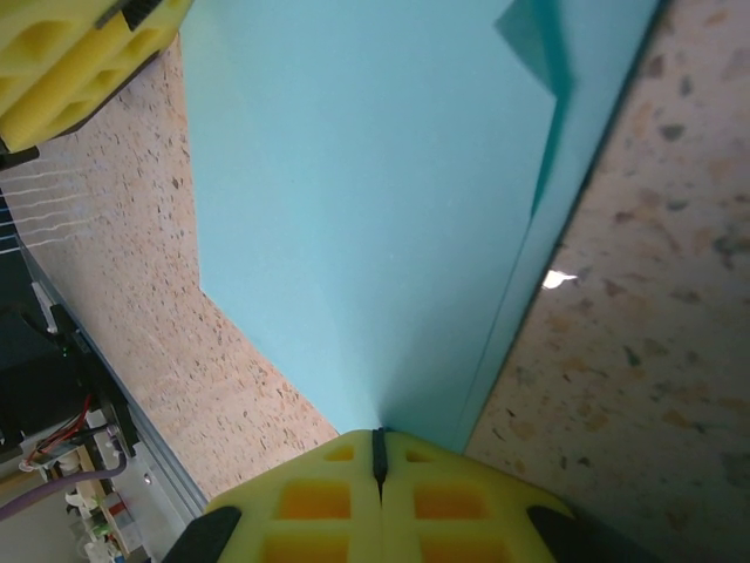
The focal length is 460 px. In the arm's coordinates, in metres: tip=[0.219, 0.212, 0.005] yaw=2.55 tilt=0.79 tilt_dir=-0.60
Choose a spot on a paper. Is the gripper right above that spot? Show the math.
Paper: pixel (387, 147)
Going straight down, the gripper lands at: (391, 450)
Gap right in the image ≈ 0.000 m
Gap up in the image ≈ 0.060 m
Image right, in the arm's axes = (cos(yaw), sin(yaw)) = (cos(2.55), sin(2.55)) = (-0.830, 0.558)
Image up, in the arm's axes = (-sin(yaw), cos(yaw)) = (-0.558, -0.830)
Move = gap right * image right + gap up * image up = 0.000 * (-0.830, 0.558) + 0.060 * (-0.558, -0.830) = (-0.033, -0.050) m
Goal = tip + move = (0.219, 0.212) + (-0.033, -0.050) = (0.186, 0.162) m
Distance to move = sqrt((-0.033)^2 + (-0.050)^2) = 0.060 m
Lined up (within 0.02 m)? 0.060 >= 0.02, so no
